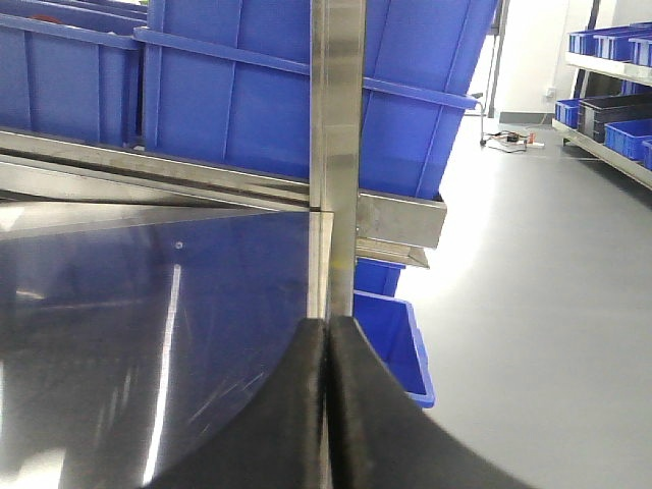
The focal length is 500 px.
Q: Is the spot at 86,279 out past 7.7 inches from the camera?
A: yes
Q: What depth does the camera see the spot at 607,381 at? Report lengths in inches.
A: Looks like 61.1 inches.
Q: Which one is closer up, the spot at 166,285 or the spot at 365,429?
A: Should be the spot at 365,429.
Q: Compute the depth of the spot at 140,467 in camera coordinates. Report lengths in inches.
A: It's 11.2 inches away.
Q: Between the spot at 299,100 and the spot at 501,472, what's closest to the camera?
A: It looks like the spot at 501,472 is nearer.
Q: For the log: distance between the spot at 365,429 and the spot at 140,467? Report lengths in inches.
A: Around 10.3 inches.
